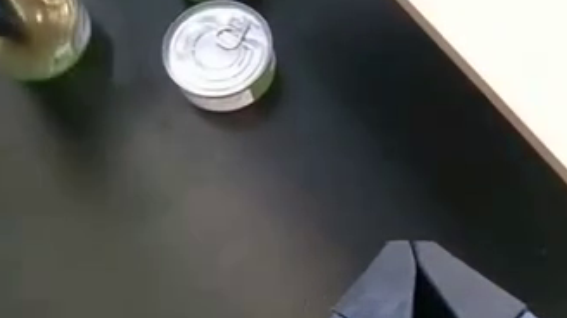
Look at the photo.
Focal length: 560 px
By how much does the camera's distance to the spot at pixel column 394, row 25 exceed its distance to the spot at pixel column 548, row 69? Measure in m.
Around 0.183 m.
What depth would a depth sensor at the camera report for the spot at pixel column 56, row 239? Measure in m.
Around 0.459 m.
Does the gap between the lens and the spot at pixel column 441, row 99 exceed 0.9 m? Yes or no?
No.
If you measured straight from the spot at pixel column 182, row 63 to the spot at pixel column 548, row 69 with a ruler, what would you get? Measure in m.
Around 0.281 m.
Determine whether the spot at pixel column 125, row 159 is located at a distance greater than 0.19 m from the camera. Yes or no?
Yes.
